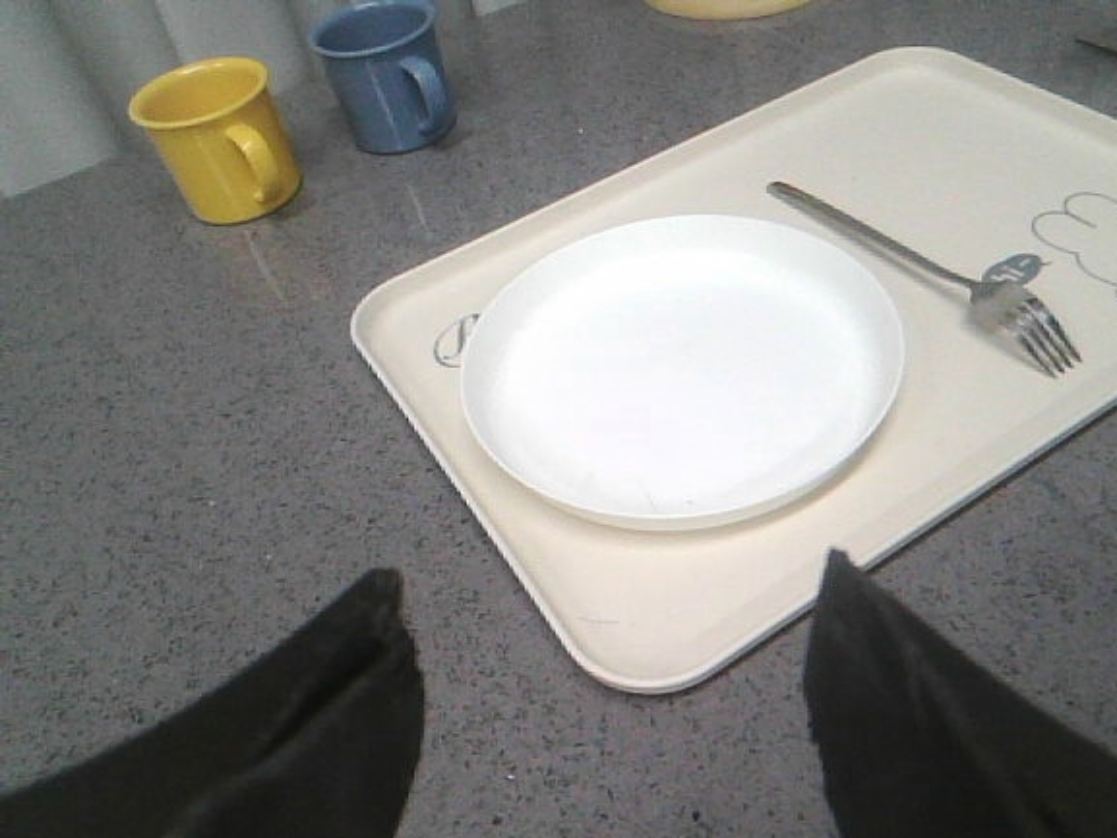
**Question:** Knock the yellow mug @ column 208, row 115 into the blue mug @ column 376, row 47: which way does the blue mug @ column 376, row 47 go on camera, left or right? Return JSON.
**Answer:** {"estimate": "right"}

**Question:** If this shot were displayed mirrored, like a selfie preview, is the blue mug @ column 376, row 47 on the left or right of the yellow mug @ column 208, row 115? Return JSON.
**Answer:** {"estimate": "left"}

